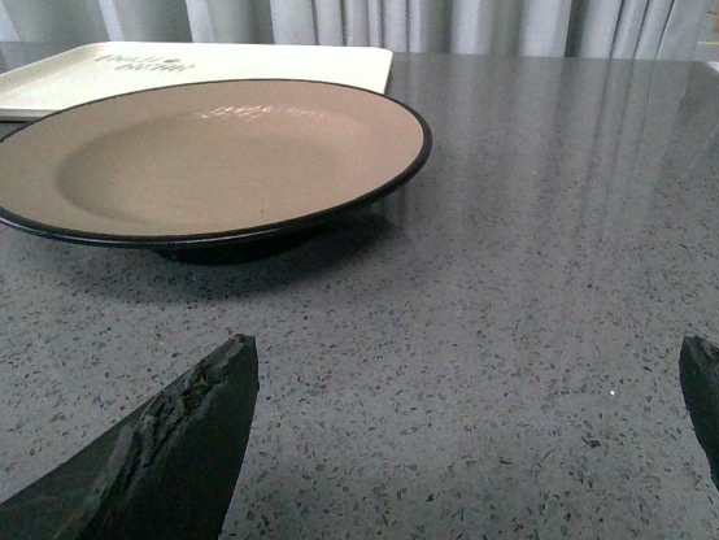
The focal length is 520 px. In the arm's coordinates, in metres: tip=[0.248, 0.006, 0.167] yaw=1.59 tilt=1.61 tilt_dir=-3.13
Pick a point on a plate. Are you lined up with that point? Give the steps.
Plate: at (209, 164)
Spot straight below the gripper: below the image
Gap right in the image ≈ -0.131 m
Gap up in the image ≈ 0.213 m
Image right, in the arm's axes = (cos(yaw), sin(yaw)) = (cos(1.59), sin(1.59)) = (-0.019, 1.000)
Image up, in the arm's axes = (-sin(yaw), cos(yaw)) = (-1.000, -0.019)
Move = gap right · image right + gap up · image up = -0.131 · (-0.019, 1.000) + 0.213 · (-1.000, -0.019) = (-0.211, -0.135) m
New position = tip + move = (0.248, 0.006) + (-0.211, -0.135) = (0.037, -0.129) m
Distance to move = √((-0.211)² + (-0.135)²) = 0.250 m
Lined up (within 0.02 m)? 0.250 ≥ 0.02, so no
